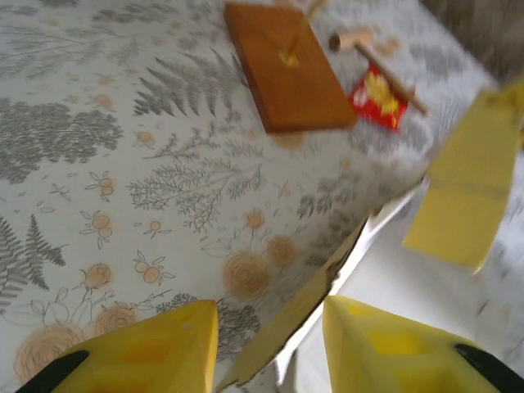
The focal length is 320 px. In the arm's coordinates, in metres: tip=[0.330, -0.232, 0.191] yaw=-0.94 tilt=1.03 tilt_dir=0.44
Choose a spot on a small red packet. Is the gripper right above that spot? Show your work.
Small red packet: at (373, 101)
Where the gripper would land: (202, 361)
Gap right in the image ~ 0.189 m
Gap up in the image ~ 0.300 m
Image right, in the arm's axes = (cos(yaw), sin(yaw)) = (cos(-0.94), sin(-0.94)) = (0.590, -0.808)
Image up, in the arm's axes = (-sin(yaw), cos(yaw)) = (0.808, 0.590)
Move = gap right * image right + gap up * image up = 0.189 * (0.590, -0.808) + 0.300 * (0.808, 0.590) = (0.354, 0.024) m
Target = tip + move = (0.330, -0.232) + (0.354, 0.024) = (0.684, -0.208) m
Length of the move = sqrt(0.354**2 + 0.024**2) = 0.355 m
Lined up (within 0.02 m)? 0.355 >= 0.02, so no
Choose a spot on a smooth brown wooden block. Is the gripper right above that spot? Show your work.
Smooth brown wooden block: at (303, 97)
Where the gripper would land: (202, 361)
Gap right in the image ~ 0.090 m
Gap up in the image ~ 0.280 m
Image right, in the arm's axes = (cos(yaw), sin(yaw)) = (cos(-0.94), sin(-0.94)) = (0.590, -0.808)
Image up, in the arm's axes = (-sin(yaw), cos(yaw)) = (0.808, 0.590)
Move = gap right * image right + gap up * image up = 0.090 * (0.590, -0.808) + 0.280 * (0.808, 0.590) = (0.279, 0.092) m
Target = tip + move = (0.330, -0.232) + (0.279, 0.092) = (0.609, -0.140) m
Length of the move = sqrt(0.279**2 + 0.092**2) = 0.294 m
Lined up (within 0.02 m)? 0.294 >= 0.02, so no
